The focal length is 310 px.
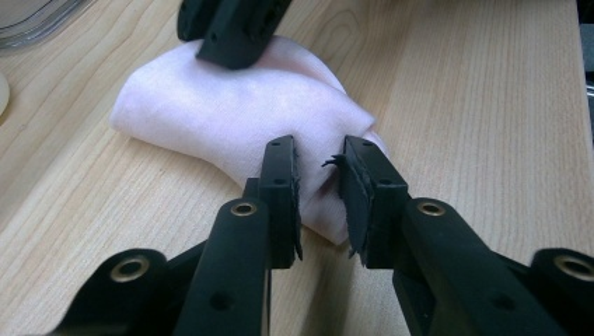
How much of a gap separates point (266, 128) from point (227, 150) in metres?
0.01

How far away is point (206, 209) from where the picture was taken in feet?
0.38

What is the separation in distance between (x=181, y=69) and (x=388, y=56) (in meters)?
0.10

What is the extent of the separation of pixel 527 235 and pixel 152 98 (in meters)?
0.14

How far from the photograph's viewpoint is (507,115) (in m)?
0.13

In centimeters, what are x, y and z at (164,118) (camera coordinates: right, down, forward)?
(-4.3, -1.6, 9.9)

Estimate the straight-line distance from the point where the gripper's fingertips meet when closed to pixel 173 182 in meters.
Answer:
0.06

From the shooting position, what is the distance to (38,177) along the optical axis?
0.12m

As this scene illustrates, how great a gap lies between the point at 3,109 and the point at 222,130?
12.1cm

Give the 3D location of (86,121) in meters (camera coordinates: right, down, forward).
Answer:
(-0.097, -0.022, 0.139)

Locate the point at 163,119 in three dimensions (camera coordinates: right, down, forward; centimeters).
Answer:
(-4.4, -1.6, 9.9)

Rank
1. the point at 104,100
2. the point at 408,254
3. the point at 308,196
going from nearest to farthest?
the point at 408,254, the point at 308,196, the point at 104,100

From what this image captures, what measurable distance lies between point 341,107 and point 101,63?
0.445 ft

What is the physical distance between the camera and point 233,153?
9.5 centimetres

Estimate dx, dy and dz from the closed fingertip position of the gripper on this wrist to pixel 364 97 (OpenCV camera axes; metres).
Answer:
(0.021, -0.034, 0.028)

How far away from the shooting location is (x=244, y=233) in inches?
2.22

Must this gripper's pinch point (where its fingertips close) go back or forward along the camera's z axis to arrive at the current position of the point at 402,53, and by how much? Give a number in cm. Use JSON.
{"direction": "forward", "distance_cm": 4.1}

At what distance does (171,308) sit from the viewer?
50mm

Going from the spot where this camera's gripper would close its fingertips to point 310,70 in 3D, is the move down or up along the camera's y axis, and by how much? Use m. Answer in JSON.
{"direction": "up", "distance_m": 0.039}

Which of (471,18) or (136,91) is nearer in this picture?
(136,91)

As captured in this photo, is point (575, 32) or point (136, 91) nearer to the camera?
point (136, 91)

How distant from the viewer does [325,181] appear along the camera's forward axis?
0.311ft

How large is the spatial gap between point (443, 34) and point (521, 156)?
7.7 centimetres

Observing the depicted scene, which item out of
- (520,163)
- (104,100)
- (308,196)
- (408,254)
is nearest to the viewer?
(408,254)

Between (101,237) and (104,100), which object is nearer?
(101,237)

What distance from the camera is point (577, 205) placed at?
109mm

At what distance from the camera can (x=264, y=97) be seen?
99mm
